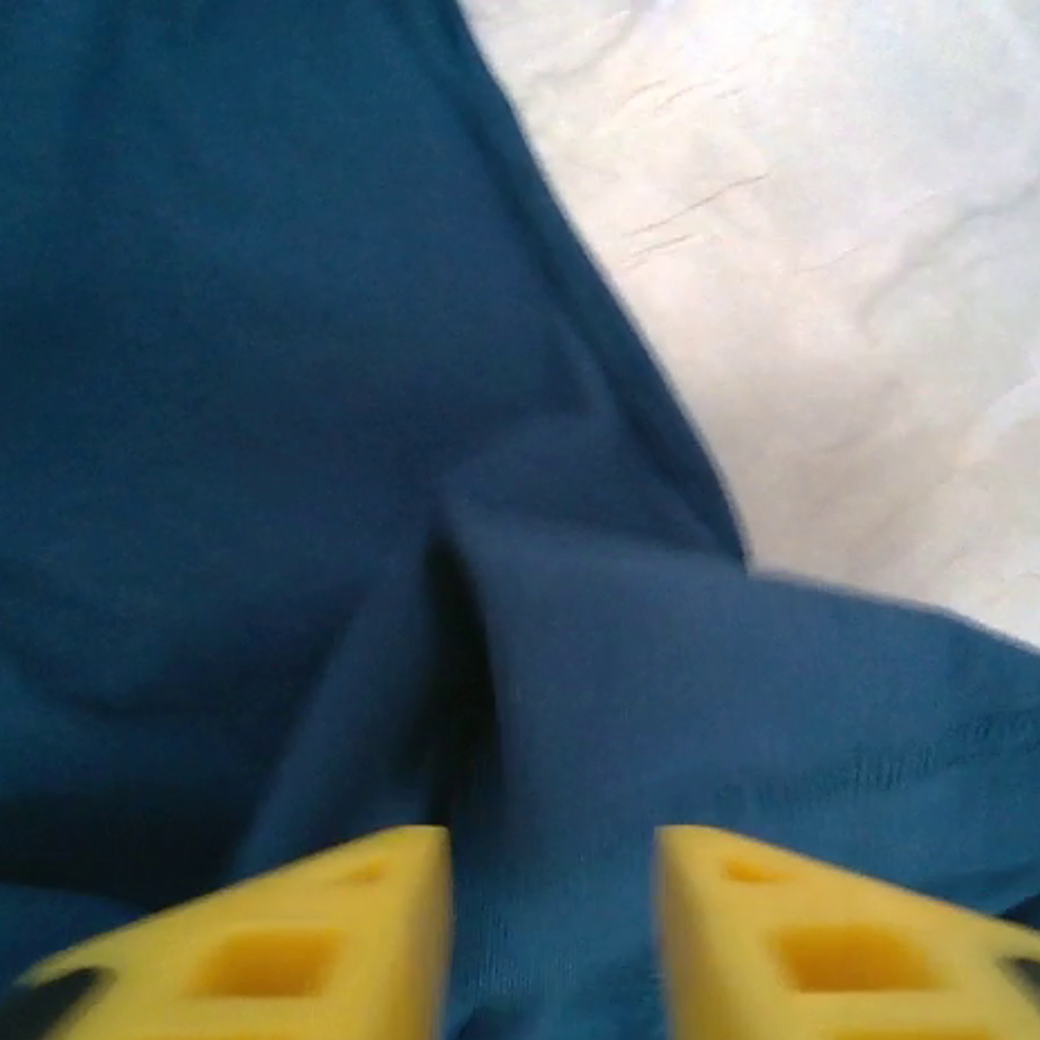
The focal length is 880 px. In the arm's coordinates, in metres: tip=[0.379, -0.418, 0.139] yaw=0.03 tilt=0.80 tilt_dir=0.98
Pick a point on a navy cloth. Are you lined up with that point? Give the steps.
Navy cloth: pixel (285, 521)
Spot straight below the gripper: (299, 790)
Offset right in the image ~ -0.004 m
Offset up in the image ~ 0.055 m
Image right, in the arm's axes = (cos(yaw), sin(yaw)) = (cos(0.03), sin(0.03)) = (1.000, 0.030)
Image up, in the arm's axes = (-sin(yaw), cos(yaw)) = (-0.030, 1.000)
Move = offset right * image right + offset up * image up = -0.004 * (1.000, 0.030) + 0.055 * (-0.030, 1.000) = (-0.006, 0.055) m
Goal = tip + move = (0.379, -0.418) + (-0.006, 0.055) = (0.373, -0.363) m
Distance to move = sqrt((-0.006)**2 + 0.055**2) = 0.055 m
Lined up (within 0.02 m)? 0.055 >= 0.02, so no
